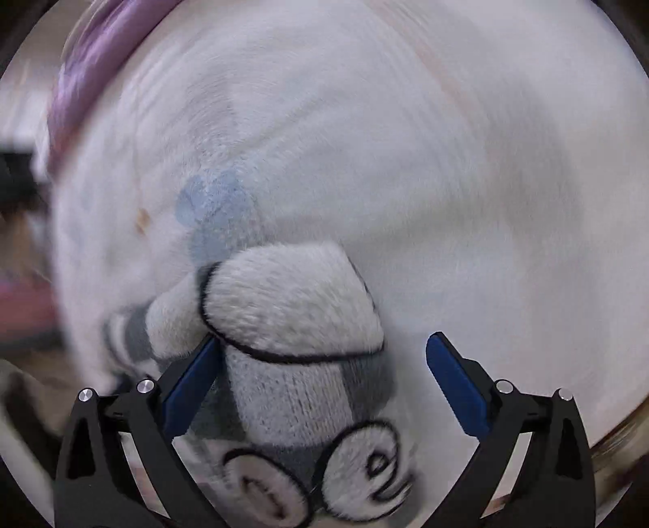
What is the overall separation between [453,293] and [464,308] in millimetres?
10

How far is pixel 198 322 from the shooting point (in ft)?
0.309

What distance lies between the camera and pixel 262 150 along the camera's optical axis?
12.8 cm

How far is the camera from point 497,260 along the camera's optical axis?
0.099 meters

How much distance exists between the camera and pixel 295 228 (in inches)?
4.93

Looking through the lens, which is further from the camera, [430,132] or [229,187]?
[229,187]

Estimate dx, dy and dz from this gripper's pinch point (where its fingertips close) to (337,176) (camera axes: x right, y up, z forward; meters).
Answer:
(0.006, 0.077, -0.014)

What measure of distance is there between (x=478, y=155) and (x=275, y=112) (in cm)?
11.3

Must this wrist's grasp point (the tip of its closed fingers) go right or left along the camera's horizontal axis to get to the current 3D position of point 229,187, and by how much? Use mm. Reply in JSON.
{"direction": "left", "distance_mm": 57}

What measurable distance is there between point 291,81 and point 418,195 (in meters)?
0.101

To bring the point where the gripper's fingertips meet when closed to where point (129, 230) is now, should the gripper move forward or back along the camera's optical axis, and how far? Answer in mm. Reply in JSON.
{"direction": "forward", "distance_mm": 49}

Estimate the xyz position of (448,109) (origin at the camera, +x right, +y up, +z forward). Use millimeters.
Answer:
(62, 76, 95)

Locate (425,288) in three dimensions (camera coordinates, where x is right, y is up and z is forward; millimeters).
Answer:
(50, -14, 113)

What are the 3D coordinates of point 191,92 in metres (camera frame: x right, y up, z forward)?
(-0.108, 0.137, 0.146)

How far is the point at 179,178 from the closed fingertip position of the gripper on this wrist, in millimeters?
145

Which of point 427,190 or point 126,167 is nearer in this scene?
point 427,190

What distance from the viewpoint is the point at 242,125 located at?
0.131 metres

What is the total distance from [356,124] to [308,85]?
4.1 cm

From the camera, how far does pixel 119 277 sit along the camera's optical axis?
0.603 ft

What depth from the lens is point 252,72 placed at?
12.7cm

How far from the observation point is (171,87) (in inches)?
6.08

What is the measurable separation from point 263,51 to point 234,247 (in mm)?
141

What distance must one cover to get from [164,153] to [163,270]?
0.094 meters

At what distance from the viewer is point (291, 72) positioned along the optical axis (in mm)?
119
